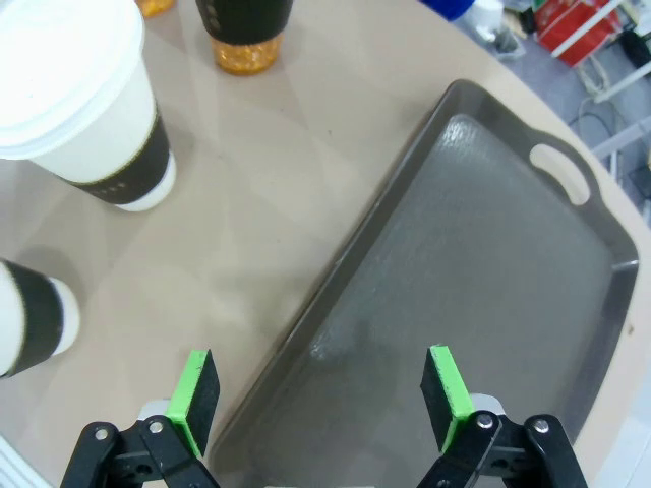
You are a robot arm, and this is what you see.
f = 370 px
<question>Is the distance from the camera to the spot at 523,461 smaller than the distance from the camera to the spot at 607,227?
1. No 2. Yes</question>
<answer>2. Yes</answer>
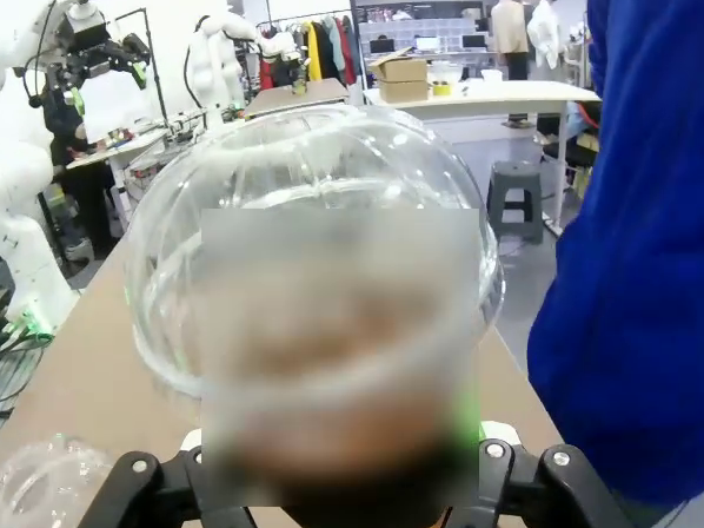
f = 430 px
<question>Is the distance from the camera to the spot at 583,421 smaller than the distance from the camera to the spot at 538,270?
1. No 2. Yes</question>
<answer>2. Yes</answer>
